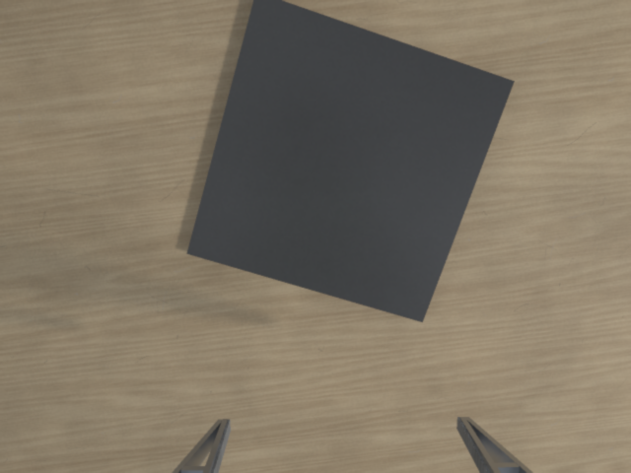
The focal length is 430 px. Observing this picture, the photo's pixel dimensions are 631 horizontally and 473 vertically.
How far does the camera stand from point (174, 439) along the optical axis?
19.7 centimetres

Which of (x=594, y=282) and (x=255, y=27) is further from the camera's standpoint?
(x=594, y=282)

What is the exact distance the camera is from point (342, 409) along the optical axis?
19.6cm

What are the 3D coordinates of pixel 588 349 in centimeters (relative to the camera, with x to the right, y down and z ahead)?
(12.4, 5.1, 19.4)

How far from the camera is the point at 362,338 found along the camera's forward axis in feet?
0.62

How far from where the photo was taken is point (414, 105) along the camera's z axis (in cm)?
16.7

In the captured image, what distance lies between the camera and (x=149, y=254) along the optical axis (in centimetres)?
18.0

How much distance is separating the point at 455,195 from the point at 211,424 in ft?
0.49

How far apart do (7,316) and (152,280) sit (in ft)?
0.21

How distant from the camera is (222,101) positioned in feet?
0.55

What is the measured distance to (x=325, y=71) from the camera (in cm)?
16.4

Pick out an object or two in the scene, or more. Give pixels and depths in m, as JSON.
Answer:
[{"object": "tile", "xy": [344, 160], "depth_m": 0.170}]

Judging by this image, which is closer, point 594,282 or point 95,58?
point 95,58

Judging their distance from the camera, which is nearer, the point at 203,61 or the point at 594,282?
the point at 203,61

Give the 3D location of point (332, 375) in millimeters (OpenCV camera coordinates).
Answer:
(8, 63, 193)

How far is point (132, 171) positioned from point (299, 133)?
0.07 metres

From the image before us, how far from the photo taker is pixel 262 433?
198 millimetres

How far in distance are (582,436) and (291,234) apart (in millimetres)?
169
